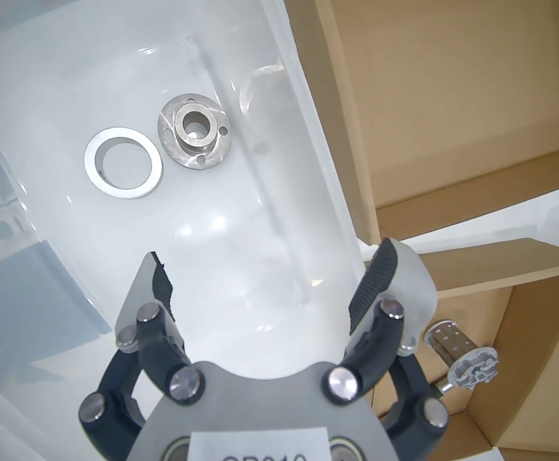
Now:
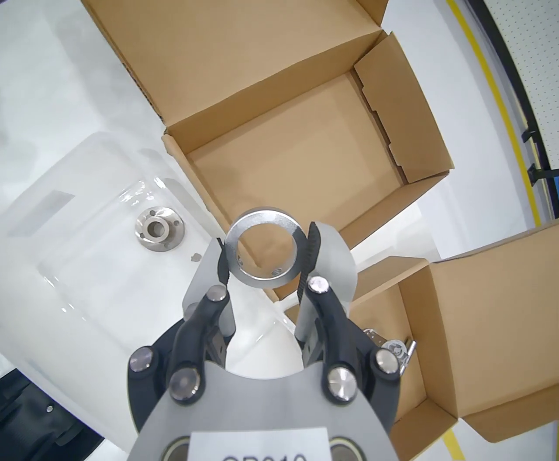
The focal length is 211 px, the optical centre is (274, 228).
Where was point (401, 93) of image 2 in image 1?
out of view
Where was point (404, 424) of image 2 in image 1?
hidden
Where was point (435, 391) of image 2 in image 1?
[481, 410]
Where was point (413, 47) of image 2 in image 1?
out of view
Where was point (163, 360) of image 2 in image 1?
on the gripper
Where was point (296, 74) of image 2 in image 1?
out of view
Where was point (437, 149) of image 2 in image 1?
out of view
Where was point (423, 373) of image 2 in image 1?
[478, 387]
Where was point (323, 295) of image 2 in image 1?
on the gripper
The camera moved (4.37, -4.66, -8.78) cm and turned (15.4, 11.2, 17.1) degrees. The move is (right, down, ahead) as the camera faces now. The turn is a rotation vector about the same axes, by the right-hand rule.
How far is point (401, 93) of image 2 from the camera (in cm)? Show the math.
Same point in image 1: out of view, so can't triangulate
Estimated depth: about 27.5 cm
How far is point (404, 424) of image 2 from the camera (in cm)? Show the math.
Same point in image 1: hidden, so can't triangulate
Estimated depth: about 35.3 cm
